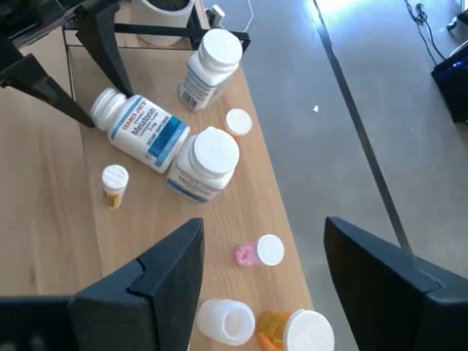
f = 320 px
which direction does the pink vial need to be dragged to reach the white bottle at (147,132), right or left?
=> left
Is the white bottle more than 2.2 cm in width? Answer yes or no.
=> Yes
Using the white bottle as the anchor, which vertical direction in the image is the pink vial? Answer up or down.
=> down
